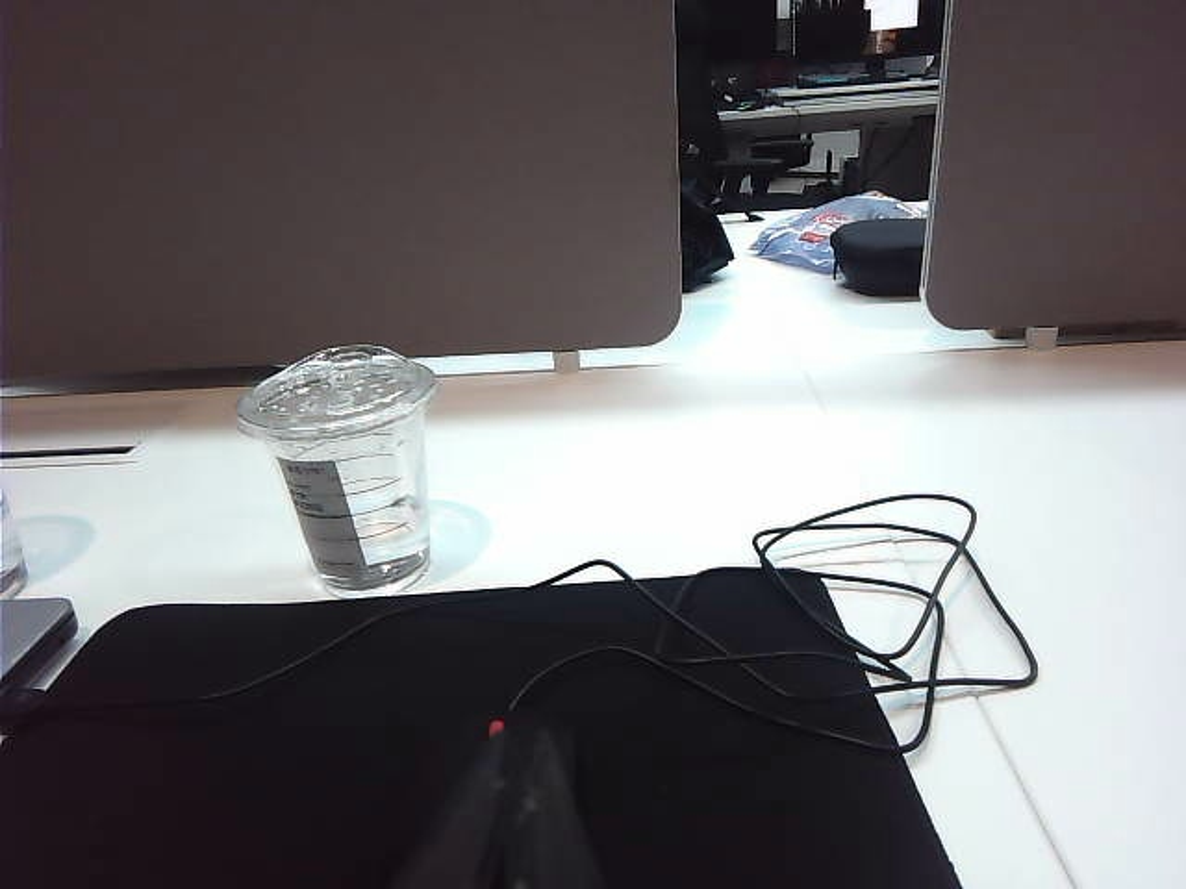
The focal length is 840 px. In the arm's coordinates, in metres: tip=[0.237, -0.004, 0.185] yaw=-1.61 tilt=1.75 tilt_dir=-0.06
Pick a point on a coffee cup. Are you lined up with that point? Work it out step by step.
Coffee cup: pixel (345, 475)
Spot straight below the gripper: below the picture
Error right in the picture ≈ -0.125 m
Error up in the picture ≈ 0.293 m
Picture right, in the arm's axes = (cos(yaw), sin(yaw)) = (cos(-1.61), sin(-1.61)) = (-0.039, -0.999)
Picture up, in the arm's axes = (-sin(yaw), cos(yaw)) = (0.999, -0.039)
Move = error right × picture right + error up × picture up = -0.125 × (-0.039, -0.999) + 0.293 × (0.999, -0.039) = (0.298, 0.113) m
Target = tip + move = (0.237, -0.004) + (0.298, 0.113) = (0.535, 0.109) m
Distance to move = √(0.298² + 0.113²) = 0.319 m
Lined up (within 0.02 m)? 0.319 ≥ 0.02, so no
